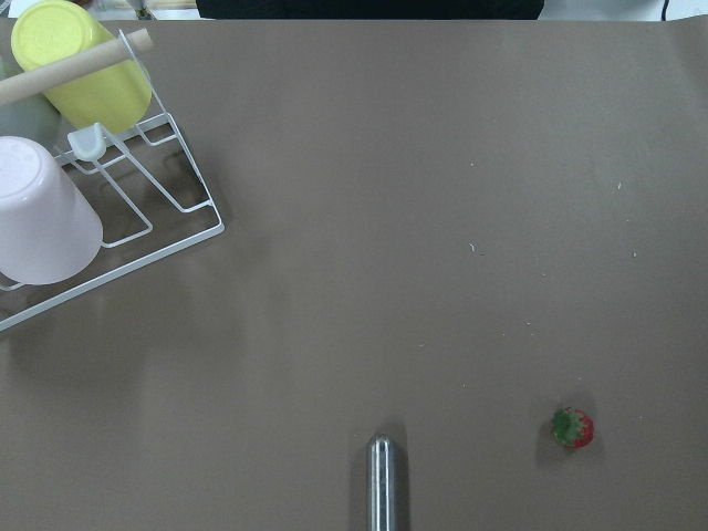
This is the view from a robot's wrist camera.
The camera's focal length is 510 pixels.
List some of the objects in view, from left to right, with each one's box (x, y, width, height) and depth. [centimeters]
- white cup: [0, 136, 103, 148]; 33.3 cm
- white dish rack: [0, 32, 225, 299]; 48.1 cm
- yellow cup: [11, 0, 141, 133]; 38.7 cm
- red strawberry: [552, 407, 42, 41]; 40.9 cm

